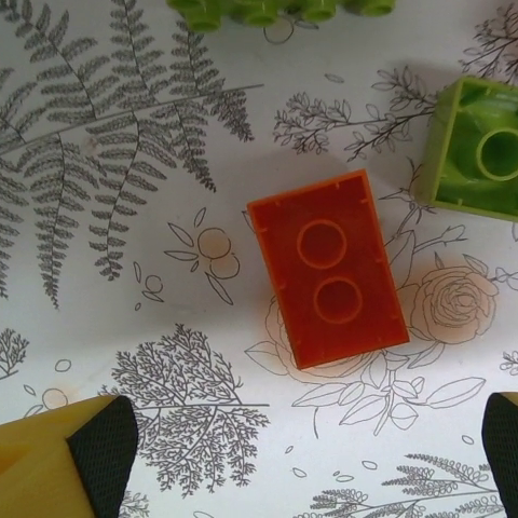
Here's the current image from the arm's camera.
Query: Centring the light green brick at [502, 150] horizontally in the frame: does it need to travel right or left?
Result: left
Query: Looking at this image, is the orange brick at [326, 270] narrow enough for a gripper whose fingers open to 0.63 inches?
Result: no
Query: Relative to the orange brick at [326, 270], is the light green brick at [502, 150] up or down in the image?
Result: up
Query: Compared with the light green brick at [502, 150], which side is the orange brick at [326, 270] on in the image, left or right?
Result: left
